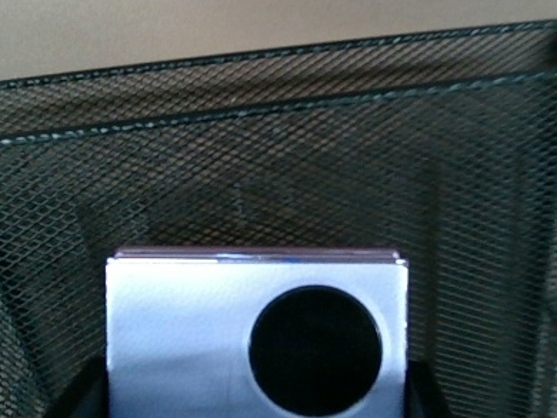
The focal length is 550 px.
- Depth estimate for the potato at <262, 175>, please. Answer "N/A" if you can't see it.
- N/A
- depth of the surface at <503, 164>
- 22.9 cm.
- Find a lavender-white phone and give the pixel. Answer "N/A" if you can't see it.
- <183, 363>
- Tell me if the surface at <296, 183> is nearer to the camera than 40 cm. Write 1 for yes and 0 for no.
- 1
